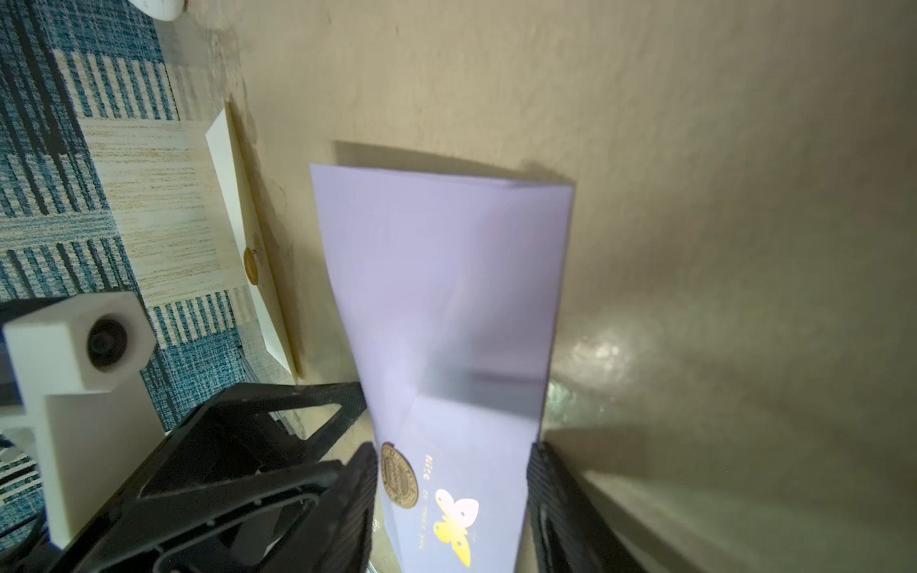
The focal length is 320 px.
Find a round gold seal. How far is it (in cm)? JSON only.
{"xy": [399, 480], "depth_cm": 16.5}
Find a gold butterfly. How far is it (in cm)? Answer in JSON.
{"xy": [460, 510], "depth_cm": 13.3}
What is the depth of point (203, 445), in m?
0.159
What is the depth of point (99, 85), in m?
0.420
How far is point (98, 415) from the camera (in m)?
0.129
